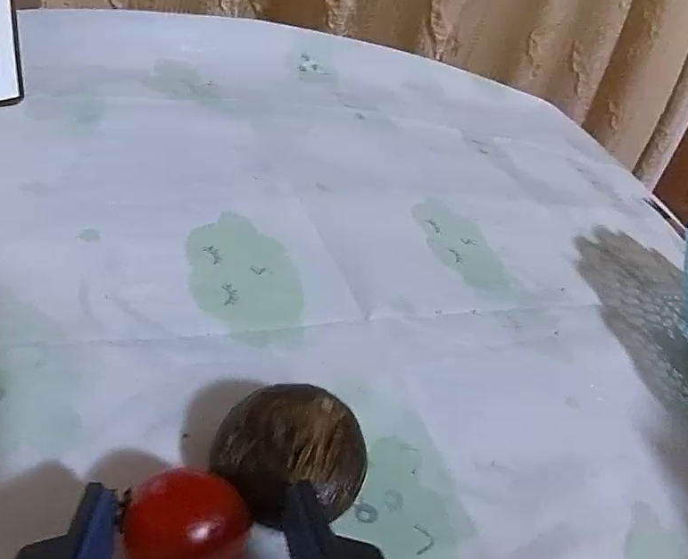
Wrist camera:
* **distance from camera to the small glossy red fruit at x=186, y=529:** 101 mm
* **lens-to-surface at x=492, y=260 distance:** 277 mm
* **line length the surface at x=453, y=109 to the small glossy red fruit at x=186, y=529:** 424 mm
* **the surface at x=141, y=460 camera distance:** 132 mm
